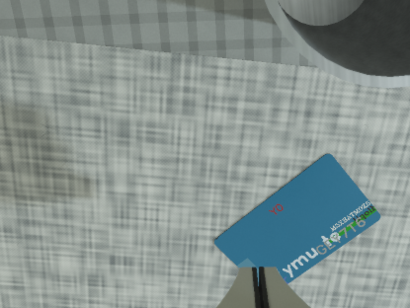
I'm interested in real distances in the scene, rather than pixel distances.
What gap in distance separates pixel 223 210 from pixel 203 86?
0.072 metres

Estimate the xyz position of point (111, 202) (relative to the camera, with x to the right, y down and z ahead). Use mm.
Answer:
(-53, 28, 231)

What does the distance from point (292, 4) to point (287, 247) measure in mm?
134

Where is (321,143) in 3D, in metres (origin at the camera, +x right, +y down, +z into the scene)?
(0.064, -0.006, 0.214)

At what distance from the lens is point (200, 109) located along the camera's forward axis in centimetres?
21.2

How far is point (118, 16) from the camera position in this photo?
0.200 metres

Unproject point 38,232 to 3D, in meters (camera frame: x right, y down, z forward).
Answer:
(-0.097, 0.046, 0.240)

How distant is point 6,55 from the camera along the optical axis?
208 mm

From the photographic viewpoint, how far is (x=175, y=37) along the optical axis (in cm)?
20.1

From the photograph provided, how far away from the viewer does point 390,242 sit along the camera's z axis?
0.759 feet

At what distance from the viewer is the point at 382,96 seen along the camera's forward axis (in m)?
0.205

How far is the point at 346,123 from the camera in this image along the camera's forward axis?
210mm

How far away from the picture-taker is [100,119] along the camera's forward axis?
0.710 ft

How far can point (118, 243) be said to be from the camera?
240 mm
